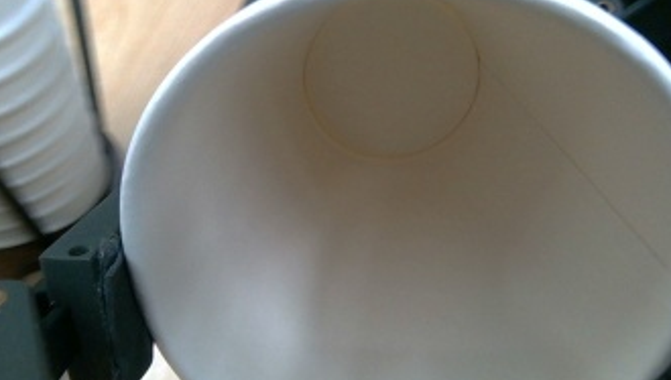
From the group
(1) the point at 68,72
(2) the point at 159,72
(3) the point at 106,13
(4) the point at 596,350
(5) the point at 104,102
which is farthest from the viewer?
(3) the point at 106,13

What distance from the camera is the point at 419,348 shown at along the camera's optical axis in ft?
0.27

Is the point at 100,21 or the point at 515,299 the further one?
the point at 100,21

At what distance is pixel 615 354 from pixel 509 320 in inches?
0.69

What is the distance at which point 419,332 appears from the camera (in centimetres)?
8.5

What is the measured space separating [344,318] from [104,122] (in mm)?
257

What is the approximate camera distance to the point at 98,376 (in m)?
0.06

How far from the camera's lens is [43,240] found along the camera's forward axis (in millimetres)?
212

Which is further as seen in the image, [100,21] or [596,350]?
[100,21]

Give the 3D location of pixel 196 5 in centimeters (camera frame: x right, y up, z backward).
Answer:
(-12.1, 16.0, -37.4)

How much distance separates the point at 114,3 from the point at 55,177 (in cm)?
22.0

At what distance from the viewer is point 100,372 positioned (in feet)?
0.20

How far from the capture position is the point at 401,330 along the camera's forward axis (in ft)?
0.28

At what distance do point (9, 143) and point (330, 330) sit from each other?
15.7 cm

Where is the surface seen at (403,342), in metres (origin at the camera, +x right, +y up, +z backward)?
(0.013, -0.029, -0.085)

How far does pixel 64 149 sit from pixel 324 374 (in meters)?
0.17

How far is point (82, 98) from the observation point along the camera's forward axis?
20.5 cm

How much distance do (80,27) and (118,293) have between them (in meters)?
0.18

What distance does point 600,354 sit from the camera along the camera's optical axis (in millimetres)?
66

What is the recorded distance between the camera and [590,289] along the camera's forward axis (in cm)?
6.9

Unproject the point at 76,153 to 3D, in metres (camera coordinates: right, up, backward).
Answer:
(-0.124, 0.017, -0.206)

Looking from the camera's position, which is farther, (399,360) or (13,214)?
(13,214)

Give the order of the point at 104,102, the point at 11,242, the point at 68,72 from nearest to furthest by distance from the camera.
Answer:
the point at 68,72, the point at 11,242, the point at 104,102
